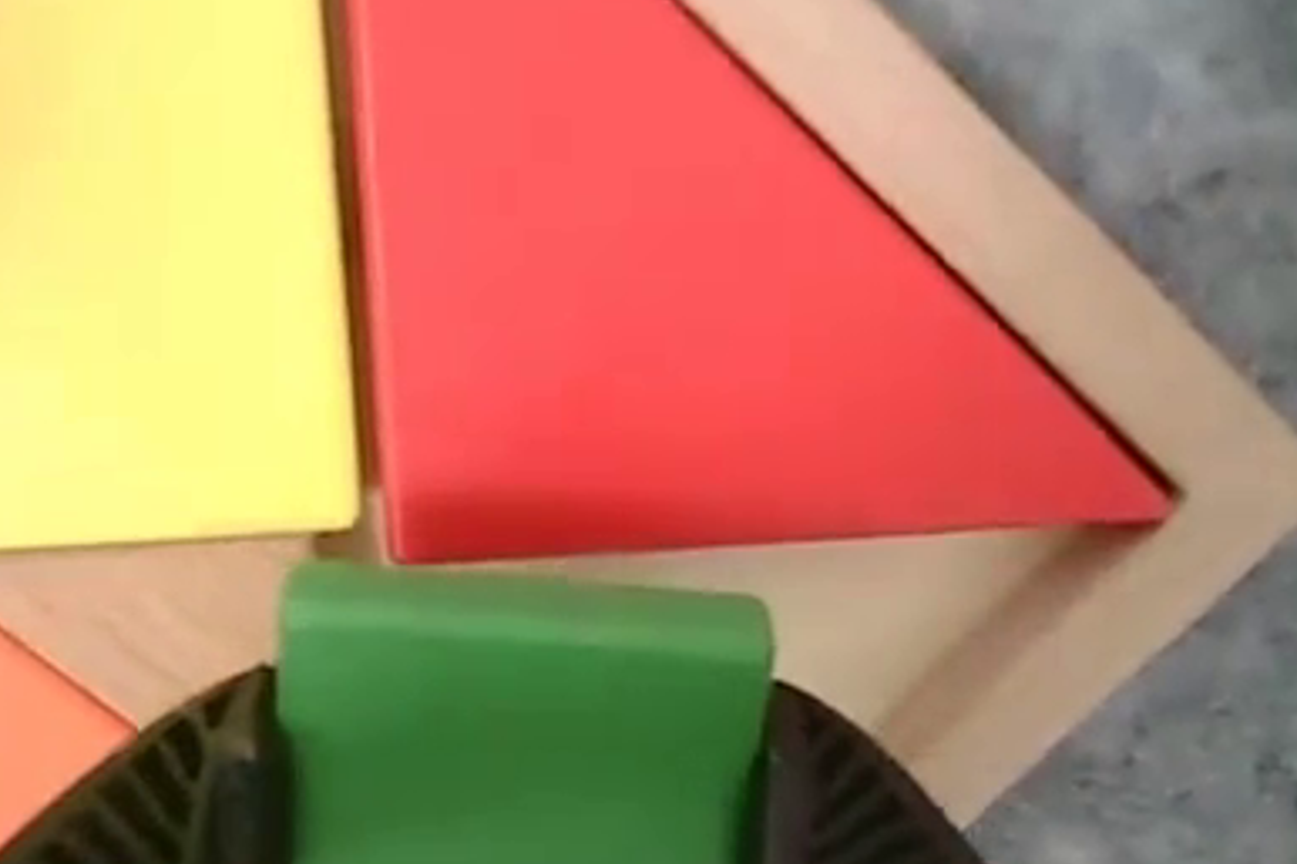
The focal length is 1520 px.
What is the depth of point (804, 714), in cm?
11.3
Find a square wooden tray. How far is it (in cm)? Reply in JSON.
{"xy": [1218, 502], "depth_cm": 13.4}
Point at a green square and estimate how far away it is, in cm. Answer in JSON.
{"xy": [525, 791], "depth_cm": 11.3}
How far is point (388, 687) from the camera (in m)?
0.111
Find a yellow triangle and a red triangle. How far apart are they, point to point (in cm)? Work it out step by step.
Yellow triangle: pixel (28, 321), depth ≈ 12.6 cm
Red triangle: pixel (630, 250), depth ≈ 12.5 cm
Difference in the image plane ≈ 5.0 cm
Depth difference = 12.6 - 12.5 = 0.1 cm
Distance = √(difference in the image plane² + depth difference²) = √(5.0² + 0.1²) = 5.0 cm
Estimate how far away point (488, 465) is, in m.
0.129
